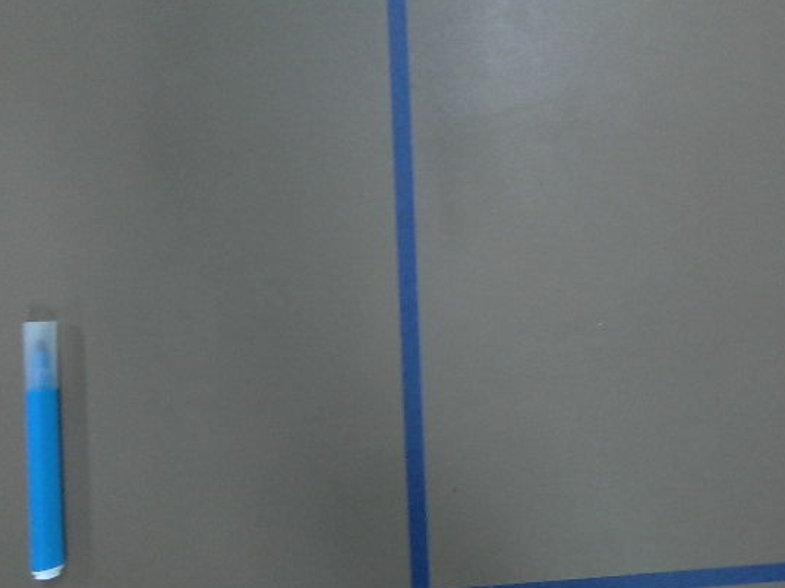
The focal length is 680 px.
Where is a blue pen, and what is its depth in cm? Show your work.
Pixel: (41, 376)
Edges: (39, 322), (47, 577)
Span in pixels = √((47 - 39)² + (577 - 322)²) = 255 px
Actual span ≈ 13.4 cm
Distance = focal length · actual span / span in pixels = 680 · 13.4 / 255 = 35.7 cm
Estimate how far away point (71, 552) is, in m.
0.36
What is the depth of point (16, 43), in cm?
35.9
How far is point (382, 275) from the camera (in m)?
0.36
